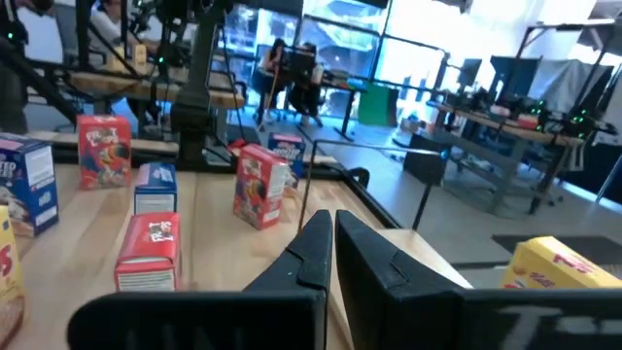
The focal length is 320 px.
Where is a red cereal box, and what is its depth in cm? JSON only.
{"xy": [262, 166], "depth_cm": 49.6}
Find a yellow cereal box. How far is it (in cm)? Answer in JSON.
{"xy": [547, 266], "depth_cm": 24.8}
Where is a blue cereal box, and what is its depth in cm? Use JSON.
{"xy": [156, 181], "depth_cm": 34.3}
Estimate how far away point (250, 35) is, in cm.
428.0
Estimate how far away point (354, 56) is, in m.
4.68
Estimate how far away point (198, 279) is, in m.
0.39
